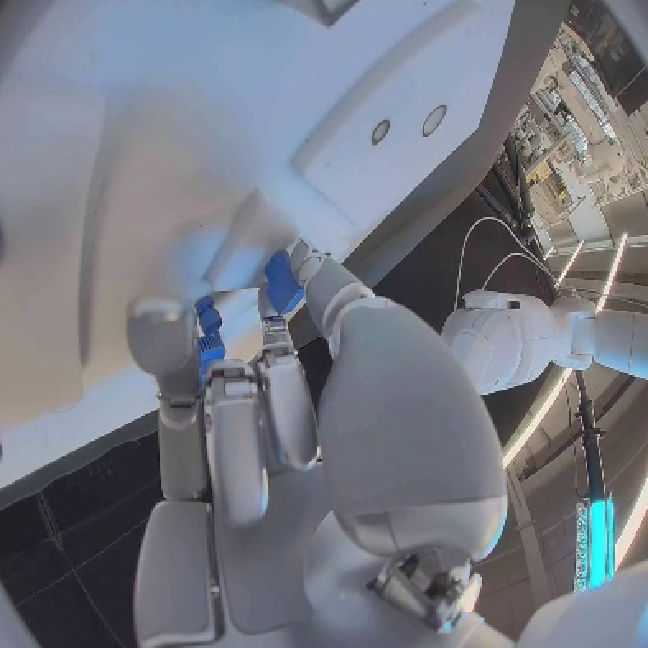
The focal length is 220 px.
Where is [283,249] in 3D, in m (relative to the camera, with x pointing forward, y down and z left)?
(0.130, -0.036, 0.024)

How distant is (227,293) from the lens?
0.14m

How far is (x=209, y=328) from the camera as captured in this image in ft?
0.40

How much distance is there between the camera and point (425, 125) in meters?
0.11

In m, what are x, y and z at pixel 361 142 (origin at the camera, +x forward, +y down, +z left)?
(0.095, -0.072, -0.018)

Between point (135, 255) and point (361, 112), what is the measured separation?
0.10 meters

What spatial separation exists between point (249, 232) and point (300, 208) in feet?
0.11

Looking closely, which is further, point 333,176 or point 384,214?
point 384,214

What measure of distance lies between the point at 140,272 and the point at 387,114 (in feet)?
0.40

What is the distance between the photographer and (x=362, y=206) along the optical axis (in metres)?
0.15

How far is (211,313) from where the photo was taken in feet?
0.40

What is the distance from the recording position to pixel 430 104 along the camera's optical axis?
3.71 inches

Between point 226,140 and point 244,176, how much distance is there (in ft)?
0.06

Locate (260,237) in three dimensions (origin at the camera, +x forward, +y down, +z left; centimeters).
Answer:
(10.8, -3.6, 3.2)

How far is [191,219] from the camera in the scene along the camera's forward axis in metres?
0.07

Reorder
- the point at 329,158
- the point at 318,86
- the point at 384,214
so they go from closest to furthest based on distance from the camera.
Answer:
1. the point at 318,86
2. the point at 329,158
3. the point at 384,214

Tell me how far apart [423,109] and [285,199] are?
0.290 feet

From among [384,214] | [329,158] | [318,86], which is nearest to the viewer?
[318,86]

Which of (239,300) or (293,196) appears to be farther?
(239,300)

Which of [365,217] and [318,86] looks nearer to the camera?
[318,86]

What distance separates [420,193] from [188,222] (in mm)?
249

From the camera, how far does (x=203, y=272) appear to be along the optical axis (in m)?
0.10

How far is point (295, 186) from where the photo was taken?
103mm
